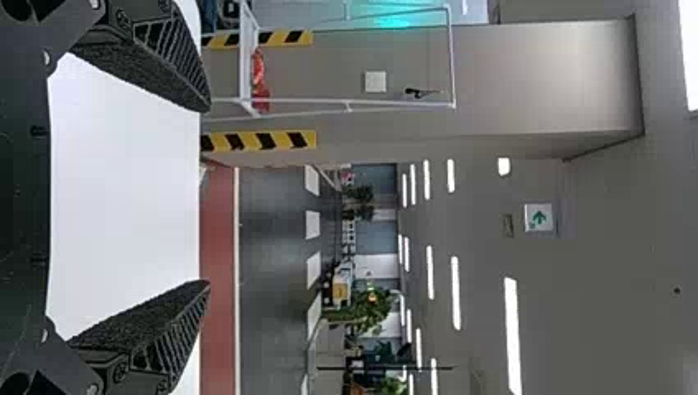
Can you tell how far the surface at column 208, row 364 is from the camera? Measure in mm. Roughly 2492 millimetres
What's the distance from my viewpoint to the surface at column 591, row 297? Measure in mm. Roughly 2550 millimetres
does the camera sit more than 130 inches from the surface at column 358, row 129 No
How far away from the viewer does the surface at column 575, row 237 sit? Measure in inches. Roughly 108 inches
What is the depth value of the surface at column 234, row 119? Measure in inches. Roughly 82 inches
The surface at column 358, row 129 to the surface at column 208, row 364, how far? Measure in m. Roughly 1.93 metres
